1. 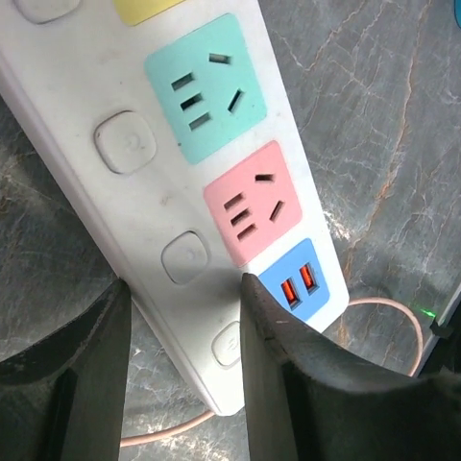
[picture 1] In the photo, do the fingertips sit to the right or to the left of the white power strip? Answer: Right
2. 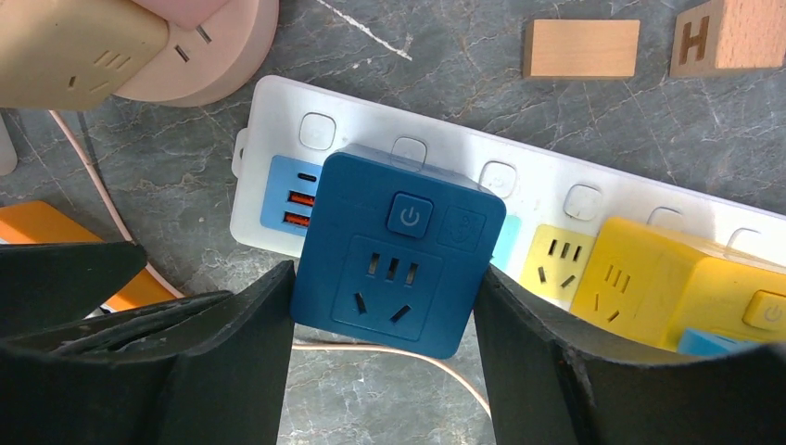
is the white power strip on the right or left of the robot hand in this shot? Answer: Right
